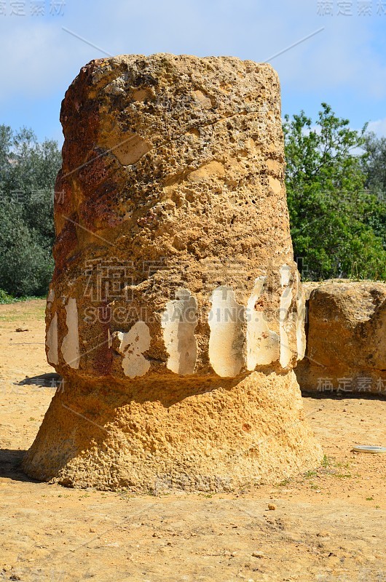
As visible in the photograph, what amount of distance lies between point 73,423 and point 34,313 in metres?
11.6

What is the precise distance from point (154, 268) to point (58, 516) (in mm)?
1311

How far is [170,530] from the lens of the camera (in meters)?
3.05

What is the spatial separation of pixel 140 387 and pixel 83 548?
110 cm

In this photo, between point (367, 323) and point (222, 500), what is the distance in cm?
442

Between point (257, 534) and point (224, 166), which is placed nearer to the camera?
point (257, 534)

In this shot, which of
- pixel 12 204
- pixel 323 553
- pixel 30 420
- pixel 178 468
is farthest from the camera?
pixel 12 204

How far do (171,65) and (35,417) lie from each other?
346cm

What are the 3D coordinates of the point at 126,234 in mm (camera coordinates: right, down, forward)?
(-350, -297, 3822)

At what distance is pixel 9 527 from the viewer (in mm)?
2988

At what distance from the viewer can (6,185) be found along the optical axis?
21.8m

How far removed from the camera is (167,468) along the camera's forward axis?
3.67m

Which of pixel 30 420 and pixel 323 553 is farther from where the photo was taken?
pixel 30 420

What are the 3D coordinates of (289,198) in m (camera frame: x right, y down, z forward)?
(2.16, -2.06, 16.27)

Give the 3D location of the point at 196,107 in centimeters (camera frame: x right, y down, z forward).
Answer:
(2, -96, 380)

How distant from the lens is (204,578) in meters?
2.57

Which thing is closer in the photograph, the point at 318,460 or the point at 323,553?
the point at 323,553

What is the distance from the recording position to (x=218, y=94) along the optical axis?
12.6ft

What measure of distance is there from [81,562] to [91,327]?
56.2 inches

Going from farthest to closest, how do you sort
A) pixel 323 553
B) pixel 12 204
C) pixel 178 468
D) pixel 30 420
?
pixel 12 204, pixel 30 420, pixel 178 468, pixel 323 553

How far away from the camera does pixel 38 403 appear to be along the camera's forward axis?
6832 mm

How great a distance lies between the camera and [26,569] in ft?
8.50

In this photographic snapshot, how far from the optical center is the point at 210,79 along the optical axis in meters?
3.83
